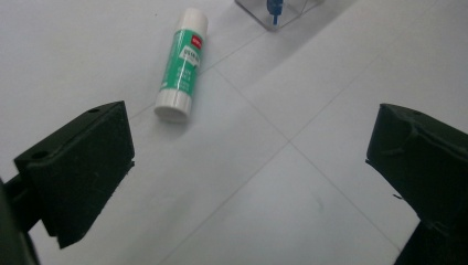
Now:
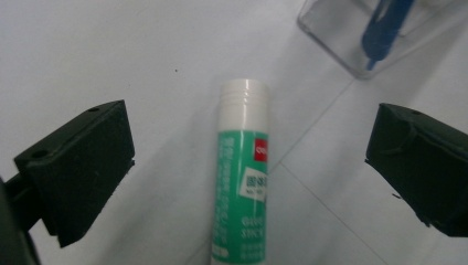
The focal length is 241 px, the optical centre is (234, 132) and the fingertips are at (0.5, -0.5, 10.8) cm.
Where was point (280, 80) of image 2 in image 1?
[219, 25]
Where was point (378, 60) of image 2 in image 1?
[277, 15]
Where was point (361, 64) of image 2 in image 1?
[271, 22]
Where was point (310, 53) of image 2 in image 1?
[240, 15]
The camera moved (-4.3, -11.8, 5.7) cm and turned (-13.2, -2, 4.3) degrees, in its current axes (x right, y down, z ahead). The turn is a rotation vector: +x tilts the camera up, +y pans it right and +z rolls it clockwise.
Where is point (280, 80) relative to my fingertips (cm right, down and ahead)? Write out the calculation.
Same point in image 1: (219, 25)
Lens distortion: small
With the camera's turn undone = (219, 25) rotated by (13.2, 2, -4.3) degrees = (214, -49)
Parallax in y = -49 - 80 = -129 px
Pixels from centre = -49 - 132 = -181 px
Depth = (focal length * move down - pixels from centre * move ahead) / parallax = (241 * (-11.8) - (-181) * 5.7) / (-129) = (-2843.8 - (-1031.7)) / (-129) = -1812.1 / (-129) = 14.0 cm
Right of the camera = (x - centre x) * depth / focal length = (280 - 234) * 14.0 / 241 = 2.7 cm
Down from the camera = (y - centre y) * depth / focal length = (80 - 132) * 14.0 / 241 = -3.0 cm
From the fingertips = (right, down, depth) - fingertips = (2.7, -3.0, 14.0) - (0.5, -0.5, 10.8) = (2.2, -2.5, 3.2) cm
Would closing now pinch that exact spot? no
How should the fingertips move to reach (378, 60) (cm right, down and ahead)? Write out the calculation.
Same point in image 1: (277, 15)
Lens distortion: small
With the camera's turn undone = (277, 15) rotated by (13.2, 2, -4.3) degrees = (281, -69)
Parallax in y = -69 - 60 = -129 px
Pixels from centre = -69 - 132 = -201 px
Depth = (focal length * move down - pixels from centre * move ahead) / parallax = (241 * (-11.8) - (-201) * 5.7) / (-129) = (-2843.8 - (-1145.7)) / (-129) = -1698.1 / (-129) = 13.2 cm
Right of the camera = (x - centre x) * depth / focal length = (378 - 234) * 13.2 / 241 = 7.9 cm
Down from the camera = (y - centre y) * depth / focal length = (60 - 132) * 13.2 / 241 = -3.9 cm
From the fingertips = (right, down, depth) - fingertips = (7.9, -3.9, 13.2) - (0.5, -0.5, 10.8) = (7.4, -3.4, 2.4) cm
Would closing now pinch that exact spot? no
